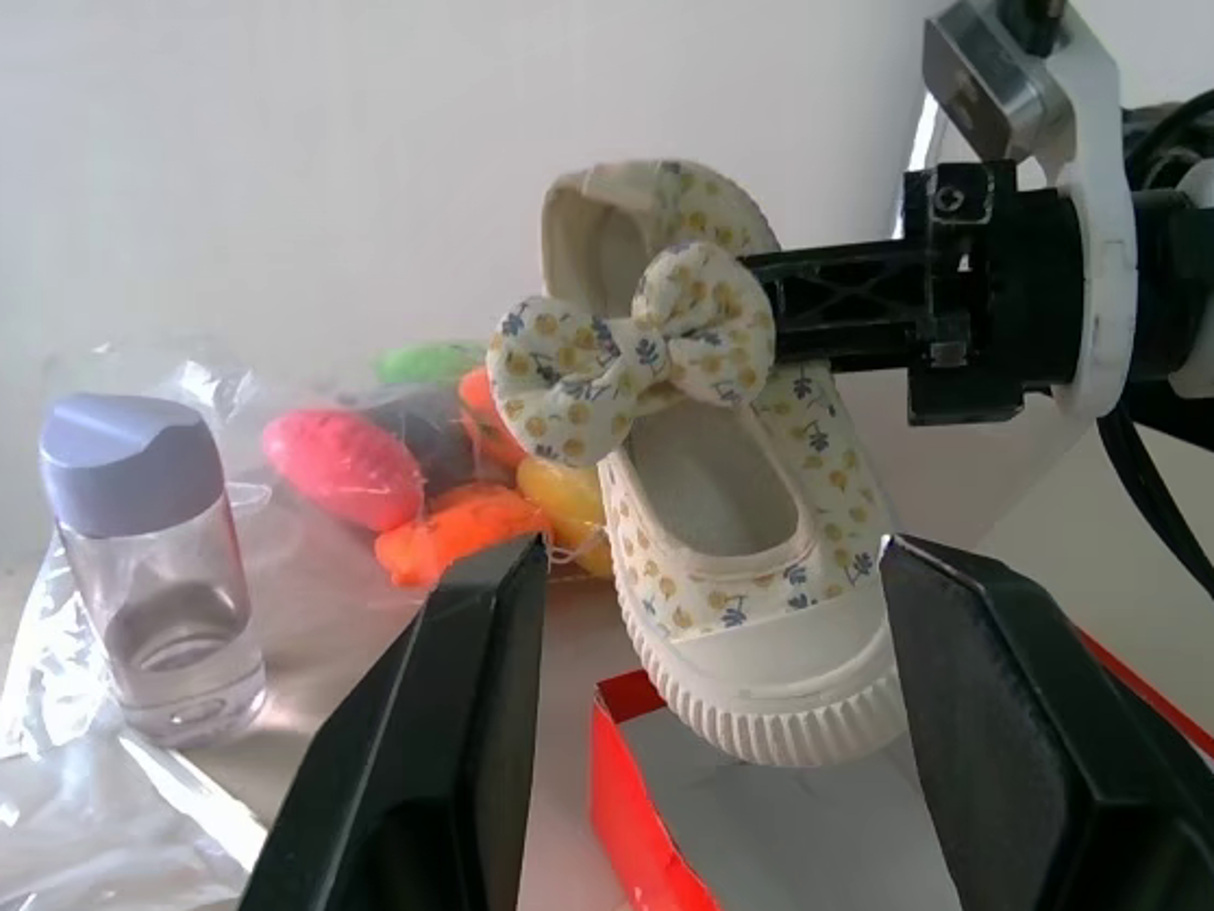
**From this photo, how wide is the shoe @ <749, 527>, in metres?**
0.065 metres.

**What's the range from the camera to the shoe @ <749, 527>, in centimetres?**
21.8 centimetres.

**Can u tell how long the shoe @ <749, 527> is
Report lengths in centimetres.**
15.2 centimetres.

